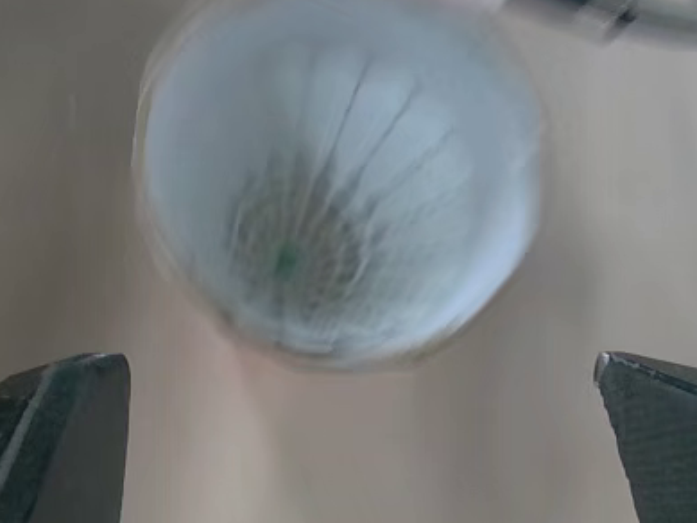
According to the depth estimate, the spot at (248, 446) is 222 millimetres from the camera.
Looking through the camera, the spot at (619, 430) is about 99 millimetres away.
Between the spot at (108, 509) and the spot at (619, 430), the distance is 69 millimetres.
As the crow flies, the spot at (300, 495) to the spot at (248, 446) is 23 millimetres.
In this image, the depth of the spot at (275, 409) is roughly 232 millimetres.
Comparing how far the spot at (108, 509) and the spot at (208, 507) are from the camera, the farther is the spot at (208, 507).
